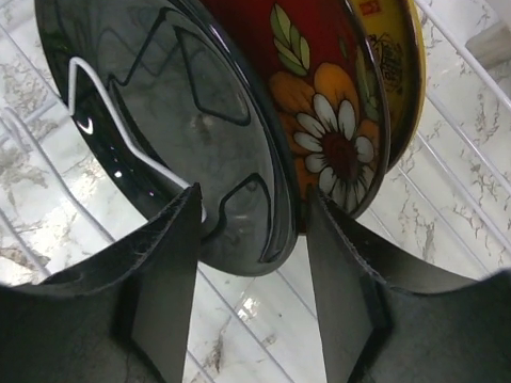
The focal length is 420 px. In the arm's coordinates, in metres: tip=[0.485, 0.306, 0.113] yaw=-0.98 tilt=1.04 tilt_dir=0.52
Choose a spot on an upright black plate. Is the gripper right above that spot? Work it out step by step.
Upright black plate: pixel (165, 88)
Spot straight below the gripper: (252, 198)
Offset right in the picture ≈ -0.032 m
Offset up in the picture ≈ 0.041 m
Picture right, in the arm's axes = (cos(yaw), sin(yaw)) = (cos(-0.98), sin(-0.98)) = (0.557, -0.830)
Picture up, in the arm's axes = (-sin(yaw), cos(yaw)) = (0.830, 0.557)
Move = offset right × picture right + offset up × picture up = -0.032 × (0.557, -0.830) + 0.041 × (0.830, 0.557) = (0.016, 0.049) m
Goal = tip + move = (0.485, 0.306) + (0.016, 0.049) = (0.501, 0.355) m
Length of the move = √(0.016² + 0.049²) = 0.052 m
Lined up (within 0.02 m)? 0.052 ≥ 0.02, so no
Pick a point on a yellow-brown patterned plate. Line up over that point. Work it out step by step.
Yellow-brown patterned plate: pixel (394, 12)
Spot straight below the gripper: (252, 198)
Offset right in the picture ≈ 0.042 m
Offset up in the picture ≈ 0.057 m
Picture right, in the arm's axes = (cos(yaw), sin(yaw)) = (cos(-0.98), sin(-0.98)) = (0.557, -0.830)
Picture up, in the arm's axes = (-sin(yaw), cos(yaw)) = (0.830, 0.557)
Move = offset right × picture right + offset up × picture up = 0.042 × (0.557, -0.830) + 0.057 × (0.830, 0.557) = (0.071, -0.003) m
Goal = tip + move = (0.485, 0.306) + (0.071, -0.003) = (0.556, 0.303) m
Length of the move = √(0.071² + (-0.003)²) = 0.071 m
Lined up before moving (within 0.02 m)? 0.071 ≥ 0.02, so no
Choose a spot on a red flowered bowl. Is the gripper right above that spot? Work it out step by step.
Red flowered bowl: pixel (271, 12)
Spot straight below the gripper: (252, 198)
Offset right in the picture ≈ 0.004 m
Offset up in the picture ≈ 0.058 m
Picture right, in the arm's axes = (cos(yaw), sin(yaw)) = (cos(-0.98), sin(-0.98)) = (0.557, -0.830)
Picture up, in the arm's axes = (-sin(yaw), cos(yaw)) = (0.830, 0.557)
Move = offset right × picture right + offset up × picture up = 0.004 × (0.557, -0.830) + 0.058 × (0.830, 0.557) = (0.050, 0.029) m
Goal = tip + move = (0.485, 0.306) + (0.050, 0.029) = (0.535, 0.335) m
Length of the move = √(0.050² + 0.029²) = 0.058 m
Lined up (within 0.02 m)? 0.058 ≥ 0.02, so no
